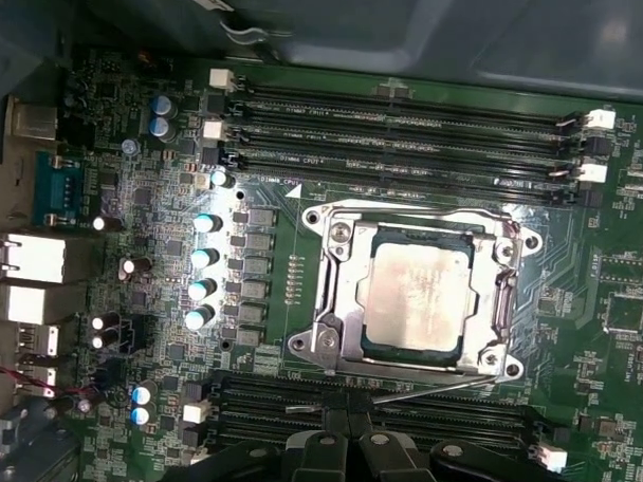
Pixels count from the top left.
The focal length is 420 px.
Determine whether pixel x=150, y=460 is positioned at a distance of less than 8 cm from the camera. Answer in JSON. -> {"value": false}
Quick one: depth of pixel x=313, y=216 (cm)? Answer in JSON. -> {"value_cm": 18.5}
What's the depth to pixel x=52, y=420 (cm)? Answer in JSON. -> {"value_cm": 18.5}
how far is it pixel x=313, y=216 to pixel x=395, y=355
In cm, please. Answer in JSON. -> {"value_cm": 7.1}
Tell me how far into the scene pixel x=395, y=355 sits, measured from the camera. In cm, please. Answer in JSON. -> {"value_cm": 18.2}
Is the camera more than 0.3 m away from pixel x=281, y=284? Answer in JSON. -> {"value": false}
